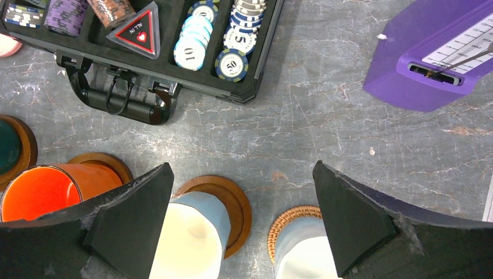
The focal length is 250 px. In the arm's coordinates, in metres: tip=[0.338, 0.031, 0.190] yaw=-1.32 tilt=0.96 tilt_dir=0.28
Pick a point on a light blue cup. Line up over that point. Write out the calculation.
Light blue cup: pixel (192, 233)
Going straight down, the gripper lands at: (251, 163)
Error right in the picture ≈ -0.048 m
Error up in the picture ≈ -0.058 m
Picture right, in the arm's axes = (cos(yaw), sin(yaw)) = (cos(-1.32), sin(-1.32)) = (0.248, -0.969)
Picture up, in the arm's axes = (-sin(yaw), cos(yaw)) = (0.969, 0.248)
Move = error right × picture right + error up × picture up = -0.048 × (0.248, -0.969) + (-0.058) × (0.969, 0.248) = (-0.068, 0.032) m
New position = tip + move = (0.338, 0.031) + (-0.068, 0.032) = (0.270, 0.063) m
Length of the move = √((-0.068)² + 0.032²) = 0.075 m
Lined up to begin with (within 0.02 m)? 0.075 ≥ 0.02, so no
